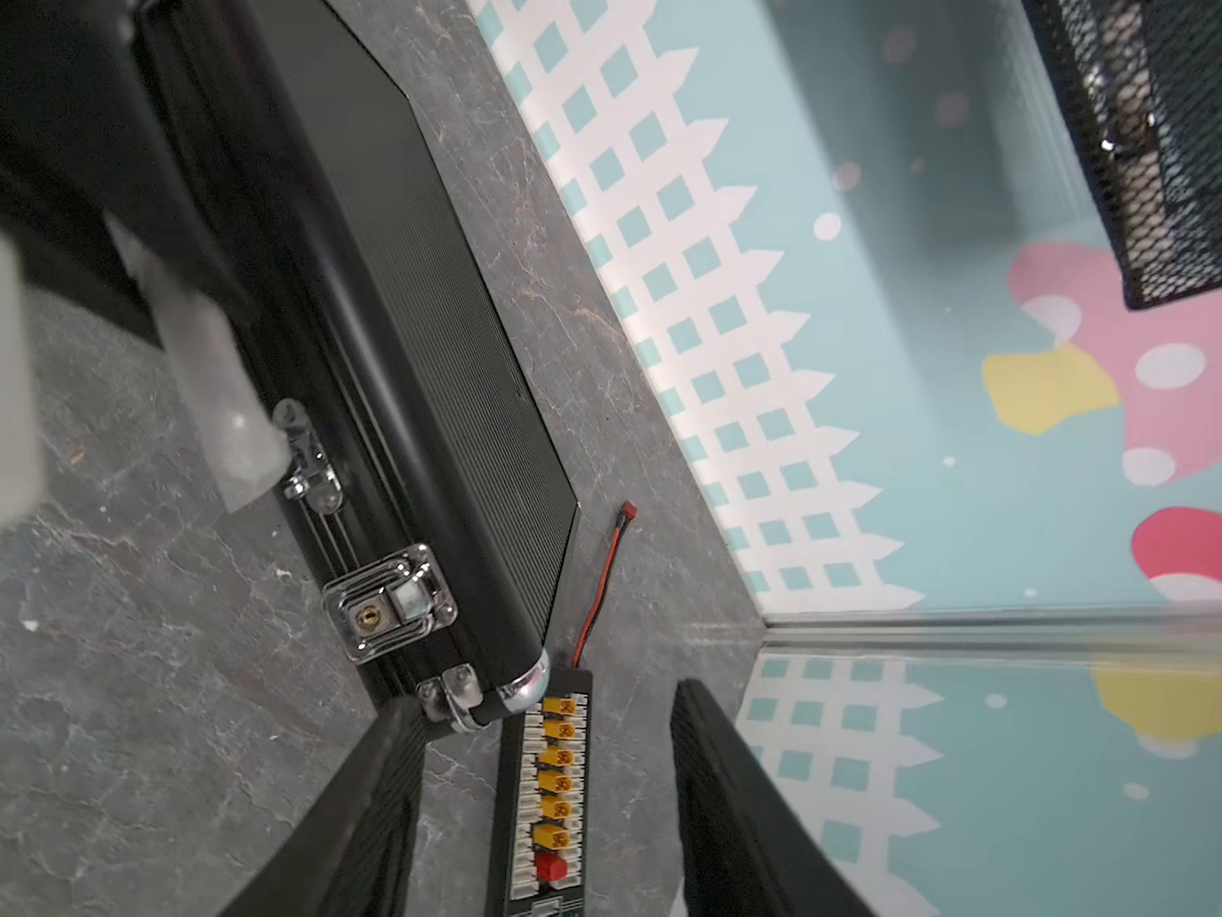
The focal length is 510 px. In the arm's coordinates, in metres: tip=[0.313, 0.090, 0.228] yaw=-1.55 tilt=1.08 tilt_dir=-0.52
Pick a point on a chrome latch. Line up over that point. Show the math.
Chrome latch: pixel (389, 603)
Spot straight below the gripper: (222, 696)
Error right in the image ≈ 0.004 m
Error up in the image ≈ 0.028 m
Image right, in the arm's axes = (cos(yaw), sin(yaw)) = (cos(-1.55), sin(-1.55)) = (0.021, -1.000)
Image up, in the arm's axes = (-sin(yaw), cos(yaw)) = (1.000, 0.021)
Move = error right × image right + error up × image up = 0.004 × (0.021, -1.000) + 0.028 × (1.000, 0.021) = (0.028, -0.003) m
Goal = tip + move = (0.313, 0.090) + (0.028, -0.003) = (0.341, 0.087) m
Distance to move = √(0.028² + (-0.003)²) = 0.028 m
Lined up already (within 0.02 m)? 0.028 ≥ 0.02, so no
